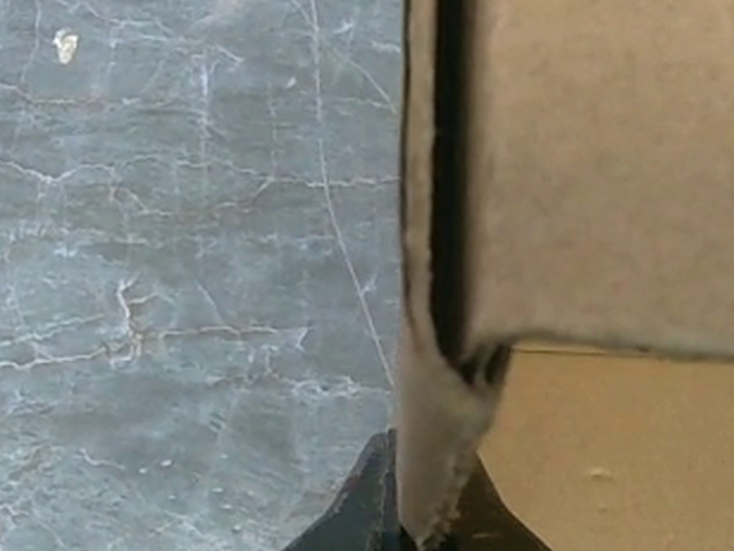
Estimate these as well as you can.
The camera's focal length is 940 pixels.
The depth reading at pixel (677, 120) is 76 mm.
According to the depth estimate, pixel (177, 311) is 248 mm from the camera.
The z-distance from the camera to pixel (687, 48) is 77 mm.
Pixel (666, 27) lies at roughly 77 mm from the camera.
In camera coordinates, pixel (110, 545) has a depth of 228 mm.
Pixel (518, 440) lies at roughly 224 mm from the camera.
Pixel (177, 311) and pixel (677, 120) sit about 189 mm from each other.
